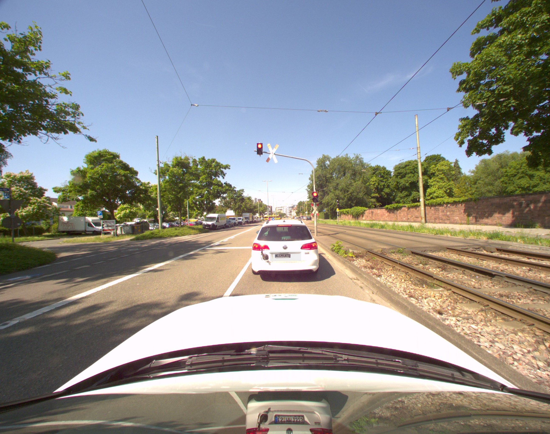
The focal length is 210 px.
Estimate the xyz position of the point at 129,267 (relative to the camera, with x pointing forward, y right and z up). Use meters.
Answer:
(6.71, -4.87, -1.67)

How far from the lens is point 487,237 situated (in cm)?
893

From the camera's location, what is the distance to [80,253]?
12.1m

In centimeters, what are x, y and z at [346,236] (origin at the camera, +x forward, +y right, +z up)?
(1292, 425, -127)

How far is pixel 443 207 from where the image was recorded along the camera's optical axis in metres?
18.5

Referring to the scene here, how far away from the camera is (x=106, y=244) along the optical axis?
55.2 feet

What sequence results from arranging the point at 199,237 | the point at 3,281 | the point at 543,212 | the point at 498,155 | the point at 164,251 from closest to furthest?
the point at 3,281, the point at 164,251, the point at 543,212, the point at 199,237, the point at 498,155

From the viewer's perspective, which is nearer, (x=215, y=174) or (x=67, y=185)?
(x=67, y=185)

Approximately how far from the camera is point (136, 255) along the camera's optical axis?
952 centimetres

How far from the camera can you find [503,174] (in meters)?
63.5

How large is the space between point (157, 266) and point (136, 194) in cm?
2475

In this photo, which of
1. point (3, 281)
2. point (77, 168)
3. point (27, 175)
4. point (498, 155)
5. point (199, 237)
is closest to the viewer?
point (3, 281)

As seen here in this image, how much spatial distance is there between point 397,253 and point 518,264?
120 inches

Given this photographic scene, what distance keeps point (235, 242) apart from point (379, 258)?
8571mm

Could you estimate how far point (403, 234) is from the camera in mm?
12862

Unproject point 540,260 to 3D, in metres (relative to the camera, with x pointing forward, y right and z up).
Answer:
(6.00, 7.62, -1.29)

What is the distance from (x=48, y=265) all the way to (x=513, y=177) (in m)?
79.5

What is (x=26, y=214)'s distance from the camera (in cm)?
2706

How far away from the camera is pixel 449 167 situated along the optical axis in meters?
66.3

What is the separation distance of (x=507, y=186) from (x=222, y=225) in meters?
70.3

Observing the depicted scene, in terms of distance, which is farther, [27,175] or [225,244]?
[27,175]

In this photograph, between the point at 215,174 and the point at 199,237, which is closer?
the point at 199,237

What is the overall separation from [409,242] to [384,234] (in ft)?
13.0
